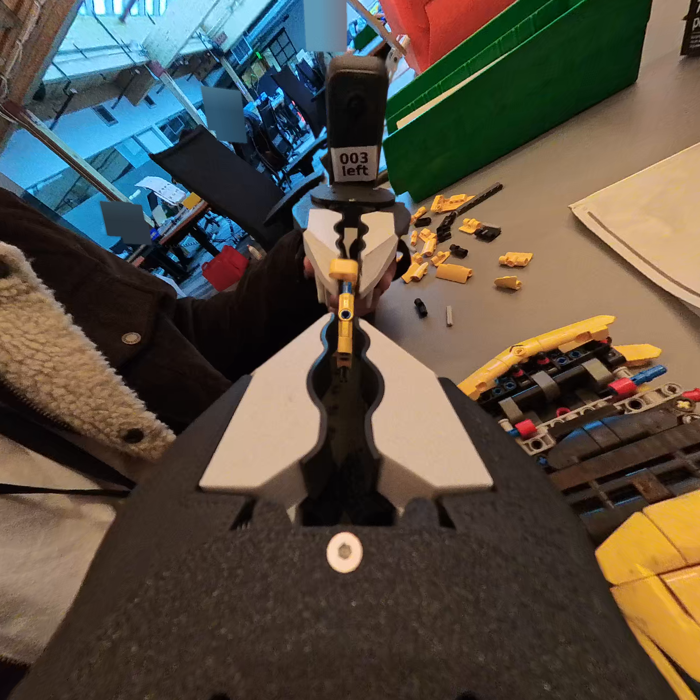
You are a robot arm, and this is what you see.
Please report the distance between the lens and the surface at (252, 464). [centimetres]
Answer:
Approx. 6.8 centimetres
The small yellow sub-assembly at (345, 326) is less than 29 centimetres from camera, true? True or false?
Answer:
True
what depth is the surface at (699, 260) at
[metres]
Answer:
Approx. 0.185 metres
